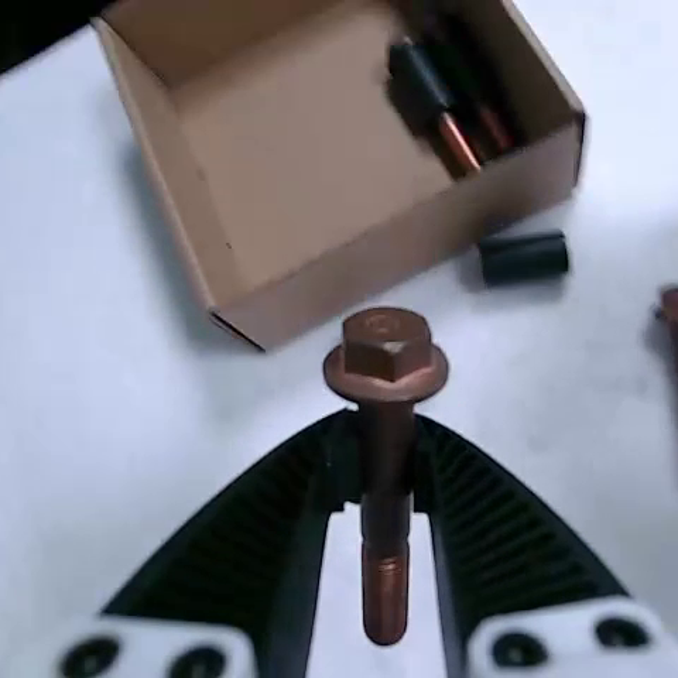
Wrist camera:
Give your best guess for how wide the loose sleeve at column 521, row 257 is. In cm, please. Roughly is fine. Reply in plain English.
Side to side, the width of the loose sleeve at column 521, row 257 is about 2 centimeters.

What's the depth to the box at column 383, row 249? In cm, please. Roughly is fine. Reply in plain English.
Along the camera's viewing axis, the box at column 383, row 249 is 26 centimeters out.

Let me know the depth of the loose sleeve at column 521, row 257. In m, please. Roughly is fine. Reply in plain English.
The camera is separated from the loose sleeve at column 521, row 257 by 0.26 meters.

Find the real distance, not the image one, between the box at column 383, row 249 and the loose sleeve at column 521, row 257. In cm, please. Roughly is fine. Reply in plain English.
From the box at column 383, row 249 to the loose sleeve at column 521, row 257 it is 6 centimeters.

